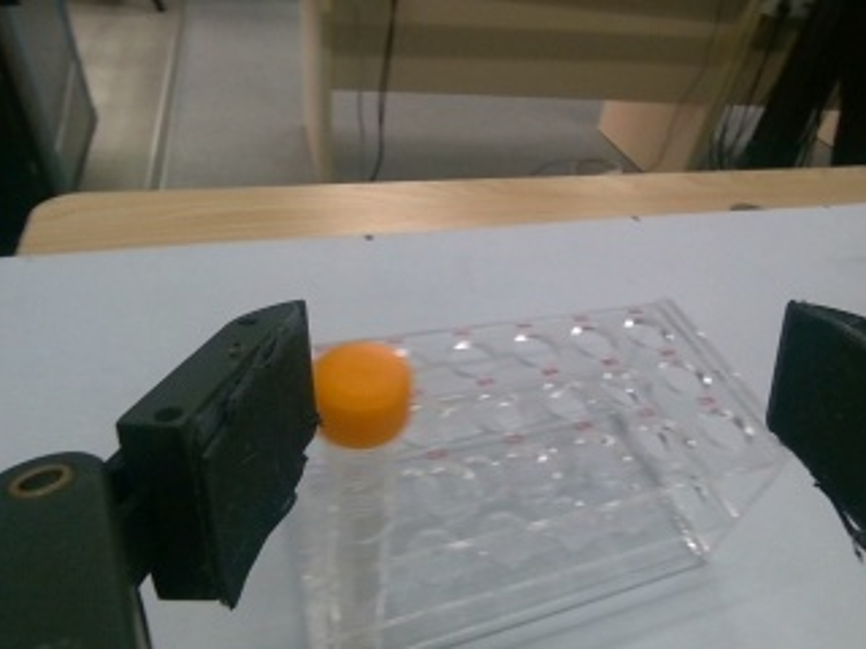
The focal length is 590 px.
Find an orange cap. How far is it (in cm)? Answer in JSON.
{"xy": [361, 369], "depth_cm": 12.0}
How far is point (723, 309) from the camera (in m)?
0.369
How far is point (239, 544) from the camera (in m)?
0.071
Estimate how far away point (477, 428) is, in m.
0.178
